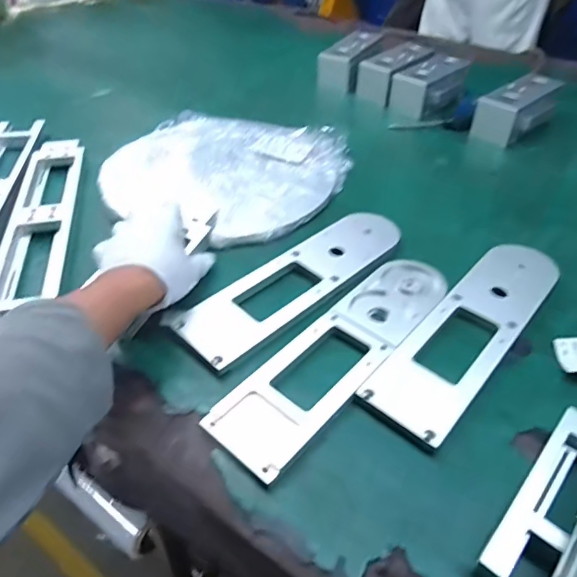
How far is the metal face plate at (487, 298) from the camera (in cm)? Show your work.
Endpoints: (523, 245), (396, 422)
Actual size ≈ 22.3 cm
Apparent size = √((523 − 396)² + (422 − 245)²) = 218 px
Focal length ≈ 480 px
Depth = focal length × actual size ÷ apparent size = 480 × 22.3 ÷ 218 = 49.1 cm
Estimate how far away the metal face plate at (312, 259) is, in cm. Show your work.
Endpoints: (188, 345), (400, 231)
Actual size ≈ 27.2 cm
Apparent size = √((400 − 188)² + (345 − 231)²) = 241 px
Depth = focal length × actual size ÷ apparent size = 480 × 27.2 ÷ 241 = 54.2 cm
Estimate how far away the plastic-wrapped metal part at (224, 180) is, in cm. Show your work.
Endpoints: (102, 163), (340, 190)
Actual size ≈ 35.7 cm
Apparent size = √((340 − 102)² + (190 − 163)²) = 240 px
Depth = focal length × actual size ÷ apparent size = 480 × 35.7 ÷ 240 = 71.4 cm
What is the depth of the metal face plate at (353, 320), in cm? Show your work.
Endpoints: (417, 261), (234, 458)
Actual size ≈ 26.3 cm
Apparent size = √((417 − 234)² + (458 − 261)²) = 269 px
Depth = focal length × actual size ÷ apparent size = 480 × 26.3 ÷ 269 = 46.9 cm
